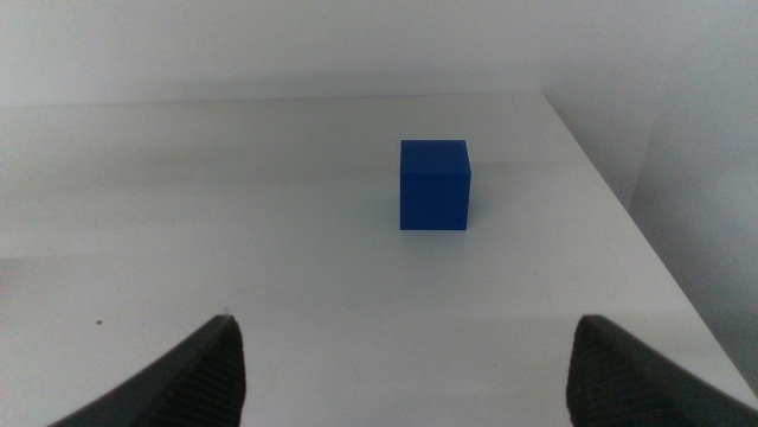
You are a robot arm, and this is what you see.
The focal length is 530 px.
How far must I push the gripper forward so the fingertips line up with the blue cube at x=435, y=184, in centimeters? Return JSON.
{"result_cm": 25.3}

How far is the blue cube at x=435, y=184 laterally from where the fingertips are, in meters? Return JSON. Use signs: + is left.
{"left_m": -0.033}

